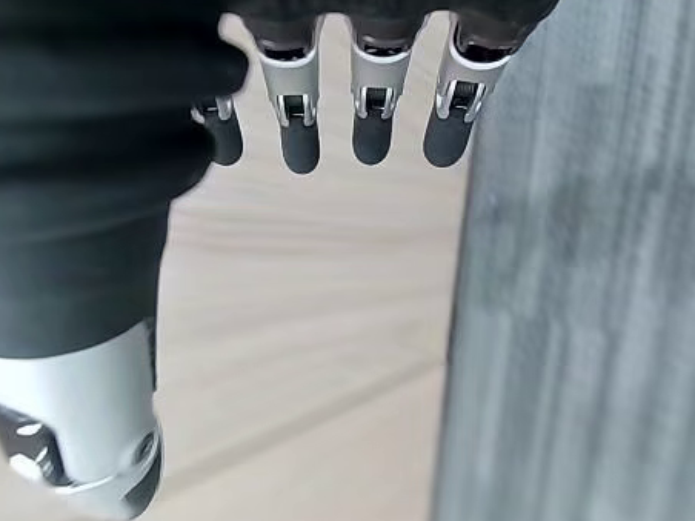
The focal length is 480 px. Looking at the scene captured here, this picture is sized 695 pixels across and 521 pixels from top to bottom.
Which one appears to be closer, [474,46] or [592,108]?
[474,46]

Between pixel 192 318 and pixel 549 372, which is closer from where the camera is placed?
pixel 192 318

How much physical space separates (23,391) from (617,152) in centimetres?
66.8

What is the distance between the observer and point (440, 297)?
0.652m

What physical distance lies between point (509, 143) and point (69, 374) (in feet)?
2.241

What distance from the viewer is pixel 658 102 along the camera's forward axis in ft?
1.920

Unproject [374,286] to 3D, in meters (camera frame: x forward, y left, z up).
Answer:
(0.544, -0.029, -0.029)

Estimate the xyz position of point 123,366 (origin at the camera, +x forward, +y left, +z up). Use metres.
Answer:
(0.064, 0.031, -0.015)

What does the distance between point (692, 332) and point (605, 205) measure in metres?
0.165

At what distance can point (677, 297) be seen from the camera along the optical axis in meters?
0.586

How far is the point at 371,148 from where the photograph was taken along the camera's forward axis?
0.183 m

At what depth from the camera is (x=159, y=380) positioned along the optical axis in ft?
1.164

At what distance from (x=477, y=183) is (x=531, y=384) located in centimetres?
27.7

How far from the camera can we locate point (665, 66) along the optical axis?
1.901 feet

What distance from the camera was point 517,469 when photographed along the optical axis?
2.241ft

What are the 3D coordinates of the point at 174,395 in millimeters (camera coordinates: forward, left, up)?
(367, 137, -108)

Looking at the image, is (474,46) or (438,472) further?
(438,472)

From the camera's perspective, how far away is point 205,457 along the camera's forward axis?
40.2 centimetres

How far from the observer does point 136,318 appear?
0.063m

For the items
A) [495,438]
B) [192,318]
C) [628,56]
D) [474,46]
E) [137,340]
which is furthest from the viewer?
[495,438]

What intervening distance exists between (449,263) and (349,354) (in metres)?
0.203

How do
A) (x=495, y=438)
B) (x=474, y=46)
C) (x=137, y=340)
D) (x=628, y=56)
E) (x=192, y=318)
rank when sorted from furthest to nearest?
1. (x=495, y=438)
2. (x=628, y=56)
3. (x=192, y=318)
4. (x=474, y=46)
5. (x=137, y=340)

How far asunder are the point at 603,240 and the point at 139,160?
654 millimetres
